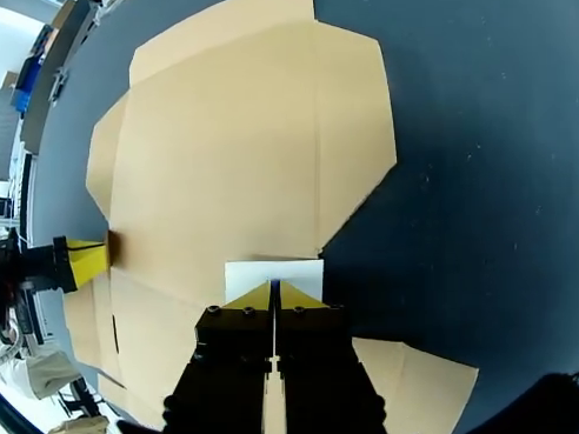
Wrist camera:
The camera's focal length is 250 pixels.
<question>Give me the depth of the spot at (x=436, y=198). Round it.</question>
<answer>0.09 metres</answer>
<question>The spot at (x=175, y=141) or the spot at (x=405, y=255): which one is nearer the camera?</question>
<answer>The spot at (x=405, y=255)</answer>
<question>depth check: the spot at (x=152, y=387) vs the spot at (x=451, y=27), which is farther</question>
<answer>The spot at (x=152, y=387)</answer>
<question>what is distance of the spot at (x=203, y=338) to the camera
Round it.</question>
<answer>0.07 metres</answer>
